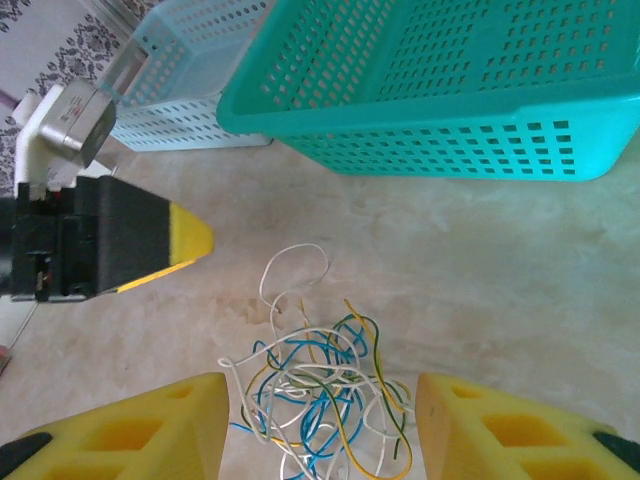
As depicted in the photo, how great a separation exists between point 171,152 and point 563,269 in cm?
45.6

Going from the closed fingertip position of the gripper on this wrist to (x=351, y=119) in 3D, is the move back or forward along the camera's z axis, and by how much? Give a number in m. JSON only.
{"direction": "forward", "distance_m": 0.103}

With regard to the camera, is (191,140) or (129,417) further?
(191,140)

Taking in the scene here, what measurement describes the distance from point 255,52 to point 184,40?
0.384 m

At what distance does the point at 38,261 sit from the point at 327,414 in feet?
0.587

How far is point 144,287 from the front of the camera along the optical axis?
1.305ft

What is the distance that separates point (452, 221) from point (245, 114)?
15.9cm

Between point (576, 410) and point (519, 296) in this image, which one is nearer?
point (576, 410)

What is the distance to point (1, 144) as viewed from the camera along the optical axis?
621mm

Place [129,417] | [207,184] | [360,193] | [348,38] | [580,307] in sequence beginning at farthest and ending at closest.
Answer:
[207,184], [348,38], [360,193], [580,307], [129,417]

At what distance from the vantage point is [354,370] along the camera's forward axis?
0.781 ft

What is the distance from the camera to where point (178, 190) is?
0.453m

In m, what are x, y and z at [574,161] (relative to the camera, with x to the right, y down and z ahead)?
(0.131, -0.043, 0.201)

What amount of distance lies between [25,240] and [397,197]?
22.7 cm

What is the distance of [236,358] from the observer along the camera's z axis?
0.974 ft

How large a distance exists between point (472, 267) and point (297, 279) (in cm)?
12.8

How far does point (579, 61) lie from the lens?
26.1cm

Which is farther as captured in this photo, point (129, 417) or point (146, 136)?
point (146, 136)

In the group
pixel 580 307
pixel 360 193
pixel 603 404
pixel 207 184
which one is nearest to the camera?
pixel 603 404

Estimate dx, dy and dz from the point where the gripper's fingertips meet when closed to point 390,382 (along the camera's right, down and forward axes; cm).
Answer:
(4.1, 4.6, 13.8)

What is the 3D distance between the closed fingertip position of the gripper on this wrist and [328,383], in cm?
15.7

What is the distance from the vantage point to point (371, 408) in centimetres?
23.0

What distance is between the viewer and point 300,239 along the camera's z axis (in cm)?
32.2

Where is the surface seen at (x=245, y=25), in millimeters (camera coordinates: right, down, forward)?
(-100, -293, 523)

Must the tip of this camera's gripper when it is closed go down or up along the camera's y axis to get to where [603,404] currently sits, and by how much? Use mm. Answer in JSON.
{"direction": "down", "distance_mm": 38}

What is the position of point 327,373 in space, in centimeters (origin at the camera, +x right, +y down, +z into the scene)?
(0.5, 8.2, 25.1)

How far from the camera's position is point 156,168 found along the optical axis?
0.505 meters
